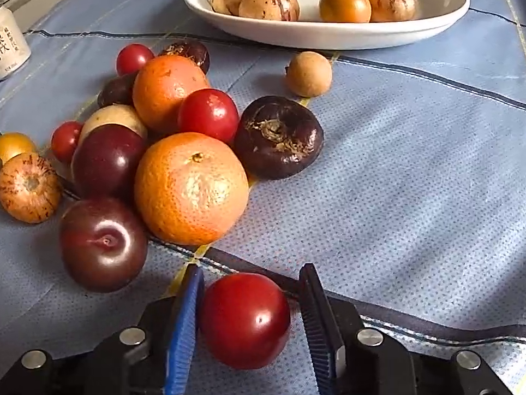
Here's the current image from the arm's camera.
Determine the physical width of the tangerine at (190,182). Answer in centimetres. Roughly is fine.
4 centimetres
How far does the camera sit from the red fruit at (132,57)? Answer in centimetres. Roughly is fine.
21 centimetres
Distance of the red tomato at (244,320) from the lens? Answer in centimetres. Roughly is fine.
10 centimetres
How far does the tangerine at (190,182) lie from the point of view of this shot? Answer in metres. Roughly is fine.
0.12 metres
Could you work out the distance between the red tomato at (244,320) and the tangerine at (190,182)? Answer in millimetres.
53 millimetres
